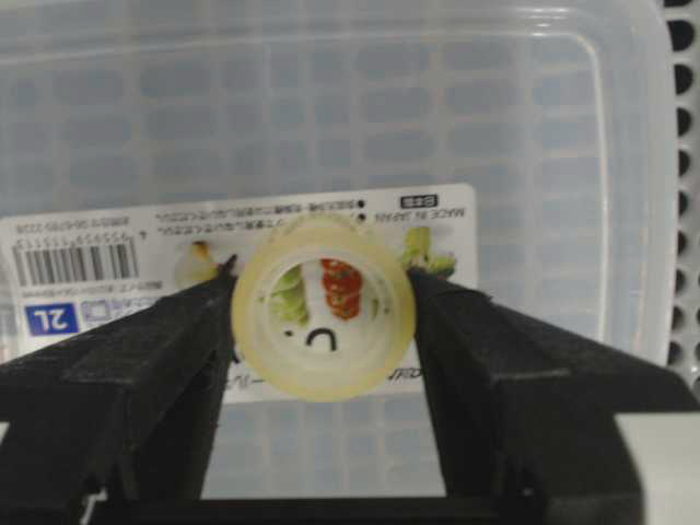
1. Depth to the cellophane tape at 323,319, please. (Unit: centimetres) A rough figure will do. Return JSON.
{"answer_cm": 17}
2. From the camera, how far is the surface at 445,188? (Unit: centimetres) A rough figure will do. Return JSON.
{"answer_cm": 16}
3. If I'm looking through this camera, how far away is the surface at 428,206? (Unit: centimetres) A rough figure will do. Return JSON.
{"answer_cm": 16}
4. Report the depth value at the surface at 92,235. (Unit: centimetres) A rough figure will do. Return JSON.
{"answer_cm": 17}
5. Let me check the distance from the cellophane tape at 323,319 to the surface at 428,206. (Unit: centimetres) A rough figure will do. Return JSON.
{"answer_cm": 4}
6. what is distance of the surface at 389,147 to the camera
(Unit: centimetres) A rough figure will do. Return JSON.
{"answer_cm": 16}
